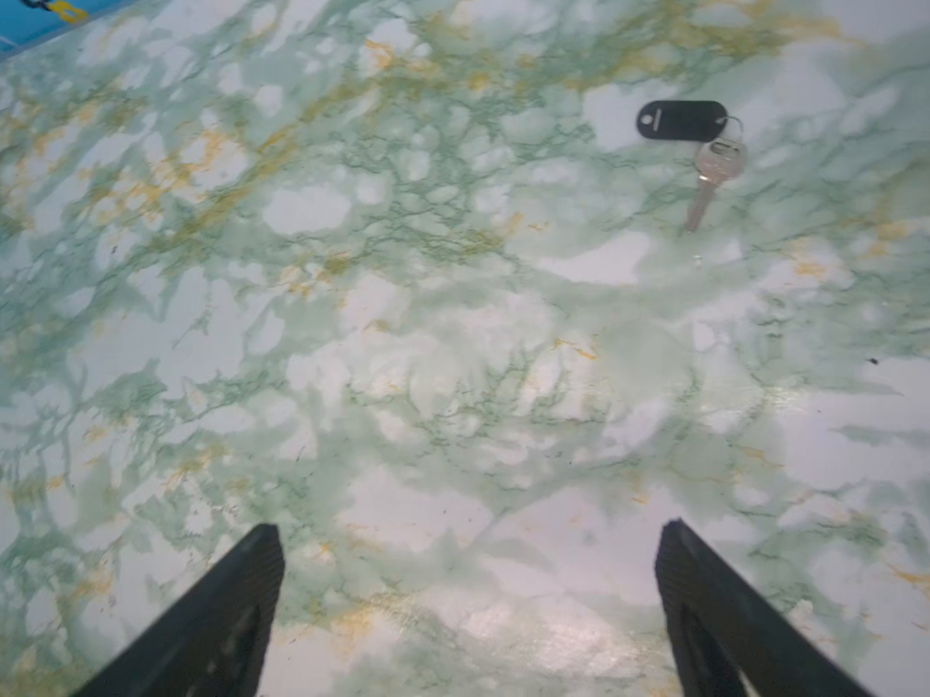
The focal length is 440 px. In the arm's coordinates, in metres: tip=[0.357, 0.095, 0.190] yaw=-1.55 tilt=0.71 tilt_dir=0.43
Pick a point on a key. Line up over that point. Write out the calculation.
Key: pixel (720, 157)
Spot straight below the gripper: (561, 438)
Offset right in the image ~ 0.095 m
Offset up in the image ~ 0.147 m
Image right, in the arm's axes = (cos(yaw), sin(yaw)) = (cos(-1.55), sin(-1.55)) = (0.021, -1.000)
Image up, in the arm's axes = (-sin(yaw), cos(yaw)) = (1.000, 0.021)
Move = offset right * image right + offset up * image up = 0.095 * (0.021, -1.000) + 0.147 * (1.000, 0.021) = (0.149, -0.092) m
Goal = tip + move = (0.357, 0.095) + (0.149, -0.092) = (0.506, 0.003) m
Distance to move = sqrt(0.149**2 + (-0.092)**2) = 0.175 m
Already lined up (within 0.02 m)? 0.175 >= 0.02, so no
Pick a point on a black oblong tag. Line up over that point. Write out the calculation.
Black oblong tag: pixel (673, 119)
Spot straight below the gripper: (561, 438)
Offset right in the image ~ 0.073 m
Offset up in the image ~ 0.173 m
Image right, in the arm's axes = (cos(yaw), sin(yaw)) = (cos(-1.55), sin(-1.55)) = (0.021, -1.000)
Image up, in the arm's axes = (-sin(yaw), cos(yaw)) = (1.000, 0.021)
Move = offset right * image right + offset up * image up = 0.073 * (0.021, -1.000) + 0.173 * (1.000, 0.021) = (0.175, -0.069) m
Goal = tip + move = (0.357, 0.095) + (0.175, -0.069) = (0.532, 0.026) m
Distance to move = sqrt(0.175**2 + (-0.069)**2) = 0.188 m
Already lined up (within 0.02 m)? 0.188 >= 0.02, so no
